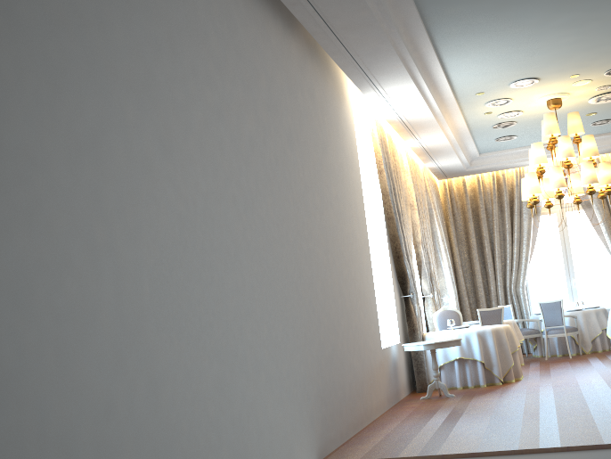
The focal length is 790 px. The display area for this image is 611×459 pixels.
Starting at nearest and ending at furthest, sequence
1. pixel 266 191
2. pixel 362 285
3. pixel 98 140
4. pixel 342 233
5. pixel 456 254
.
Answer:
pixel 98 140 < pixel 266 191 < pixel 342 233 < pixel 362 285 < pixel 456 254

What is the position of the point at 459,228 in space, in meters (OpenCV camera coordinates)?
(3.49, -0.02, 17.91)

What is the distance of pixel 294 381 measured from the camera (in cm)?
655

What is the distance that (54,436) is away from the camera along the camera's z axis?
11.0 feet

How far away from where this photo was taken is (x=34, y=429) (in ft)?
10.6

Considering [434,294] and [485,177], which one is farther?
[485,177]

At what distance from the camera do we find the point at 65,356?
11.5ft

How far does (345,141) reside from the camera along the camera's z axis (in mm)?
9833

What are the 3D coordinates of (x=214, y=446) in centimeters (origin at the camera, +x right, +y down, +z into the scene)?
(-56, 133, 485)

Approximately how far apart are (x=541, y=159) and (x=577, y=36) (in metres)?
2.81

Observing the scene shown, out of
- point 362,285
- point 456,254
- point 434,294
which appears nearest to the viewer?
point 362,285

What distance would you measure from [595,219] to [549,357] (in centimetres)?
356

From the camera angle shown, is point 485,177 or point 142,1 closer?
point 142,1

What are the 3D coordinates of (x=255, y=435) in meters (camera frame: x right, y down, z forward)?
(-0.35, 1.45, 5.53)

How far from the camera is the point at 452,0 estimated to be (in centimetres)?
816

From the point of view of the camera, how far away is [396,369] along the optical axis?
432 inches

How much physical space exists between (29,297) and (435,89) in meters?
8.62

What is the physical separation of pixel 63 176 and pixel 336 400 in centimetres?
468

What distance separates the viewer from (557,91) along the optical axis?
12.3m

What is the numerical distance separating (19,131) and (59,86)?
0.44 m

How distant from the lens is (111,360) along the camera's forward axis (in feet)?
12.7

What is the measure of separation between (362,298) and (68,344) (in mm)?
6260

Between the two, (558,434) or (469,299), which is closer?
(558,434)
